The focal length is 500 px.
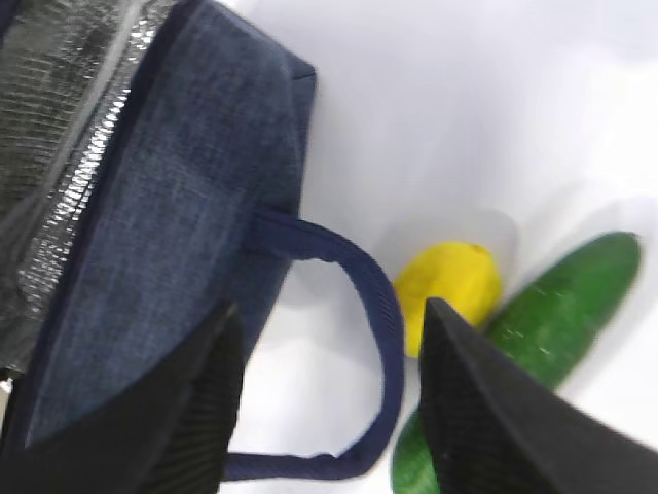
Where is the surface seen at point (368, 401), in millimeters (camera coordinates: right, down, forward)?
(22, 105, 306)

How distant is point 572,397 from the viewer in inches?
9.83

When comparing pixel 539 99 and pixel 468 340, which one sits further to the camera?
pixel 539 99

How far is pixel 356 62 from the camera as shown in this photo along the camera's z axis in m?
0.33

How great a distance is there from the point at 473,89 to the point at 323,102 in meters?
0.10

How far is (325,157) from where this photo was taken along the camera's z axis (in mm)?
339

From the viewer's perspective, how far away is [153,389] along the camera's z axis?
3.15 inches

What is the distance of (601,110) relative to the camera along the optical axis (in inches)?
9.98

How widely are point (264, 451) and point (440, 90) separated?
0.26 m

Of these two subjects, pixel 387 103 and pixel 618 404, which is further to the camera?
pixel 387 103

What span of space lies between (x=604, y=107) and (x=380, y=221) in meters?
0.13

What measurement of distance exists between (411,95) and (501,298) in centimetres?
13.2

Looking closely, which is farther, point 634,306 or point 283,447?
point 283,447

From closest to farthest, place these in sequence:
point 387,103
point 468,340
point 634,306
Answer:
point 468,340 → point 634,306 → point 387,103

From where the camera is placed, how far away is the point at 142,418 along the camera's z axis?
7.2 cm

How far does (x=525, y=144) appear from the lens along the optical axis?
0.891 feet

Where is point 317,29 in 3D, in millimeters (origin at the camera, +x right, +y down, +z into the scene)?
(-10, -139, 354)

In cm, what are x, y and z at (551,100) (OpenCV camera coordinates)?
(11.5, -6.7, 26.7)

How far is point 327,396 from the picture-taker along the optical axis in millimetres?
321

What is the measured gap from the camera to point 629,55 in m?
0.25

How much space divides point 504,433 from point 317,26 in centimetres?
33.4

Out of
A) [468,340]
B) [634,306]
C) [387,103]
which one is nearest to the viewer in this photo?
[468,340]

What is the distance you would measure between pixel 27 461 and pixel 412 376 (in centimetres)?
25.3
